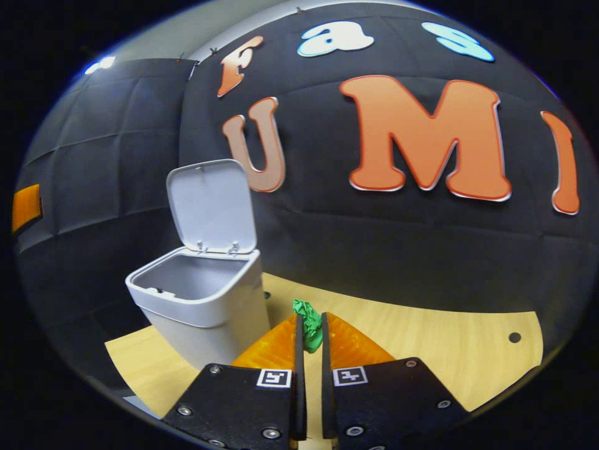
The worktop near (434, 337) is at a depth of 33.9 cm.
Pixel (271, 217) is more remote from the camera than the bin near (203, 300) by 42.7 cm.
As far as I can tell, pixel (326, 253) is 56.7 cm from the camera.
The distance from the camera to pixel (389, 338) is 38.2 cm.
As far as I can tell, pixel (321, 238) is 55.7 cm from the camera.
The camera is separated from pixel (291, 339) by 9.9 cm.
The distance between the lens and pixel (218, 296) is 21.6 cm.
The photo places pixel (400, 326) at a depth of 41.5 cm.
